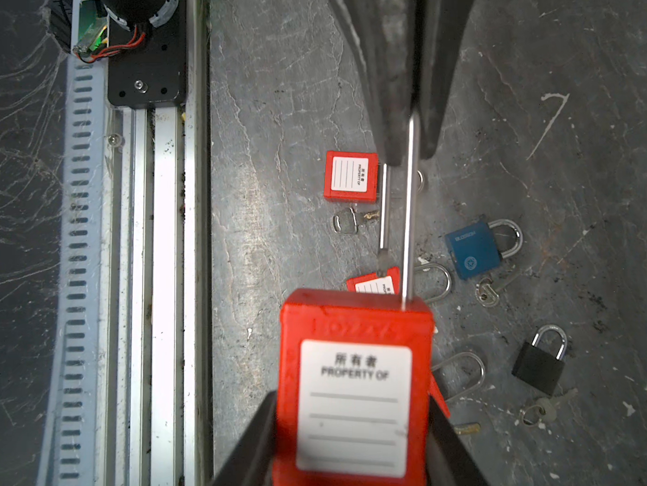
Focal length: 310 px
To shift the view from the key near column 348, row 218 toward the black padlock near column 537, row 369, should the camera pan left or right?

right

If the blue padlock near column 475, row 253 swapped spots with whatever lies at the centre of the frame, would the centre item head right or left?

right

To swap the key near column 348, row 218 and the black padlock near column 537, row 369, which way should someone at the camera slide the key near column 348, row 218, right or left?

right

